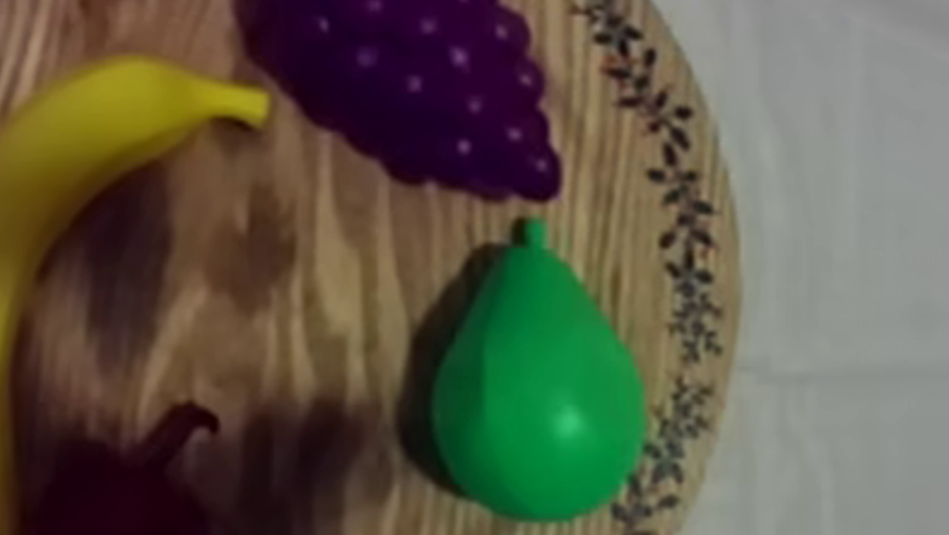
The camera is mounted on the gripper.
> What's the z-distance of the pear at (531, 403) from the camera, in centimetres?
The depth is 26.3 cm.
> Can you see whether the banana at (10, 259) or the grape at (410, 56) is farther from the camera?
The grape sits farther back.
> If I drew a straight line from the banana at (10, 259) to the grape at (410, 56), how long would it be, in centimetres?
Roughly 12.5 cm.
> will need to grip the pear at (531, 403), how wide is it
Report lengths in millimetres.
My estimate is 65 mm.
